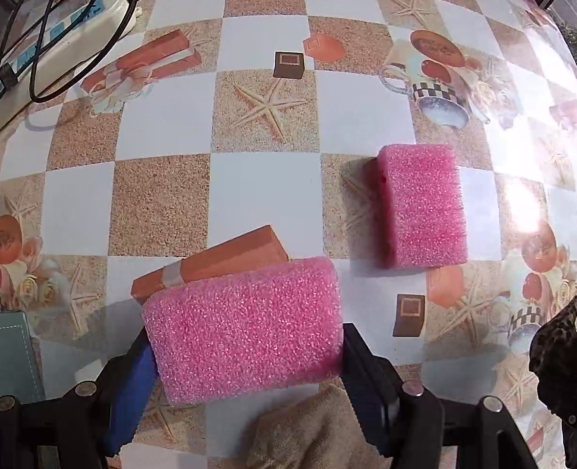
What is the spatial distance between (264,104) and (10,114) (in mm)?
230

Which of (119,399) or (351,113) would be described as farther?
(351,113)

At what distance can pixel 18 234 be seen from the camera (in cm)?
16.0

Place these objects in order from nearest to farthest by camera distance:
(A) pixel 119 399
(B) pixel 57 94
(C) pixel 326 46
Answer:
(A) pixel 119 399
(B) pixel 57 94
(C) pixel 326 46

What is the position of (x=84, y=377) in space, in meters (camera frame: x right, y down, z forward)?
(-0.133, 0.095, 0.149)

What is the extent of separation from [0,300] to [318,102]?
28.2cm

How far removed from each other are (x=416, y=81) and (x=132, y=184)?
20.8 cm

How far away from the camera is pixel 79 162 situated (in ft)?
0.551

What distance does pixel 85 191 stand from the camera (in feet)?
0.544

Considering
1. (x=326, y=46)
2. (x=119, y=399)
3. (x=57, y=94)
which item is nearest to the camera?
(x=119, y=399)

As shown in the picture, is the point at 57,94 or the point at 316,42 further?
the point at 316,42

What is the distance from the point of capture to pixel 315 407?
133 mm

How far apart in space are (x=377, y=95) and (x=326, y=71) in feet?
0.121

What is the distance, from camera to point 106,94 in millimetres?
176

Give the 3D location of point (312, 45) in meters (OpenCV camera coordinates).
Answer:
(0.021, -0.135, 0.184)

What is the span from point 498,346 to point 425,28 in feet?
0.834

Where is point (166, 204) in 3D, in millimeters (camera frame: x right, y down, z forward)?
(-72, -18, 167)

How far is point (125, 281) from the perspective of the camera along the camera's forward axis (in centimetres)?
16.0

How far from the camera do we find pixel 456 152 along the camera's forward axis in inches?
7.05

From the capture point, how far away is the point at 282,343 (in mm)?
95

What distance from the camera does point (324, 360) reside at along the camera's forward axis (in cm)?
9.6

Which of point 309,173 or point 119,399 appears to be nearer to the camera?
point 119,399

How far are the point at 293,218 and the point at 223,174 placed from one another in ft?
0.158
